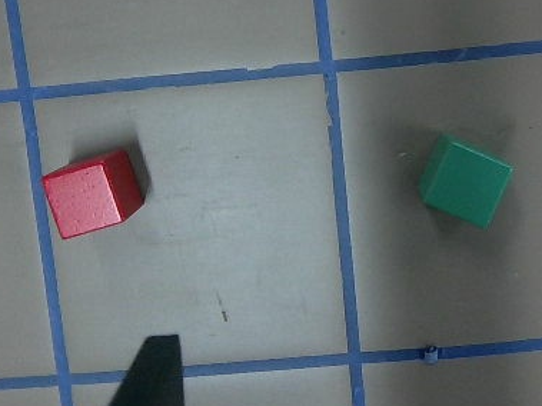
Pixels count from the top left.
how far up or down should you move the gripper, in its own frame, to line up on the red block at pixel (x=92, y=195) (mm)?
Shift 41 mm down.
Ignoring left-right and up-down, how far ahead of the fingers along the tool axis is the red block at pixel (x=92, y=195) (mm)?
313 mm.
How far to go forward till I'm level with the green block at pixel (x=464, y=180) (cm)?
Looks like 30.7 cm.
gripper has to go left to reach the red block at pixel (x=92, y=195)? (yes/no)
Yes.
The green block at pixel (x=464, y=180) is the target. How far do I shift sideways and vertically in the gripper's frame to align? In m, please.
It's 0.082 m right and 0.028 m down.
